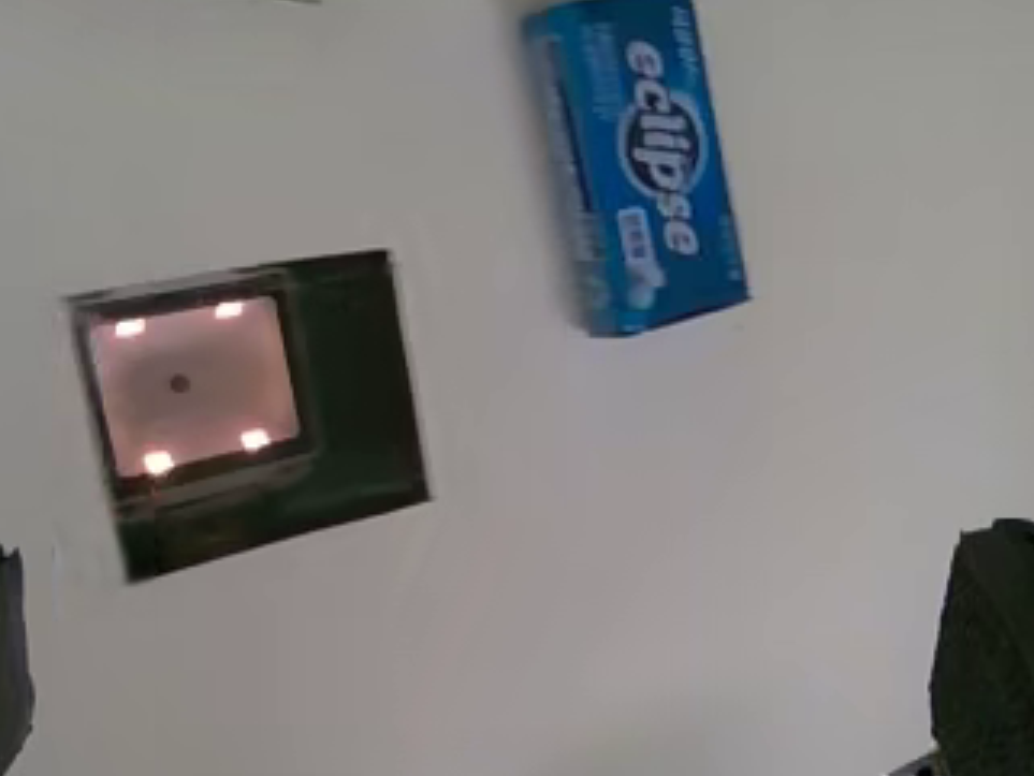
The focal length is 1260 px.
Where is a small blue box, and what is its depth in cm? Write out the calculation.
Location: (620, 72)
Opposite edges: (556, 177), (717, 145)
Size in pixels = √((717 − 556)² + (177 − 145)²) = 164 px
True size ≈ 3.9 cm
Depth = focal length × true size ÷ size in pixels = 1260 × 3.9 ÷ 164 = 30.0 cm
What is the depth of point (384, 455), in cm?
28.9
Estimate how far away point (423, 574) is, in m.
0.297
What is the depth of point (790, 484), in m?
0.351
